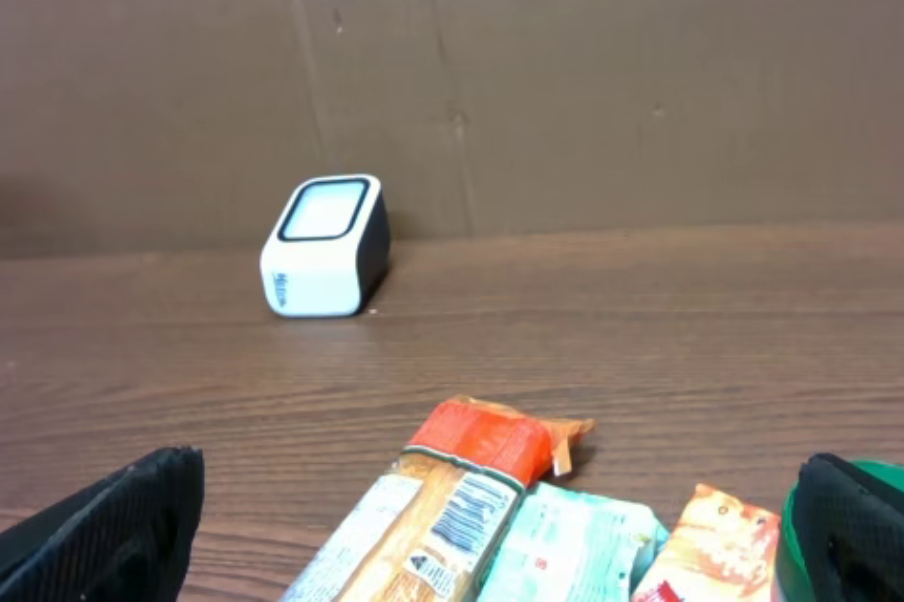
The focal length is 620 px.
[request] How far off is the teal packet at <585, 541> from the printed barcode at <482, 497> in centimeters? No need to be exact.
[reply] About 5cm.
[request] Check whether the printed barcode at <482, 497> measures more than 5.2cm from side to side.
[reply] Nope.
